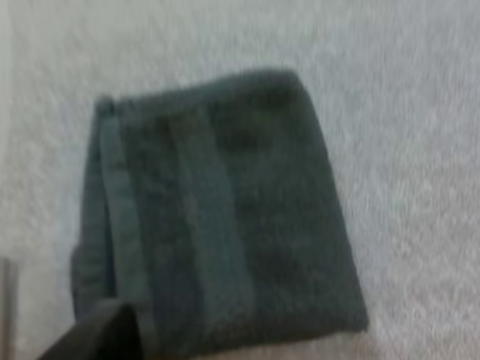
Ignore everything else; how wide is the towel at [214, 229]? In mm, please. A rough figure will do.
138 mm

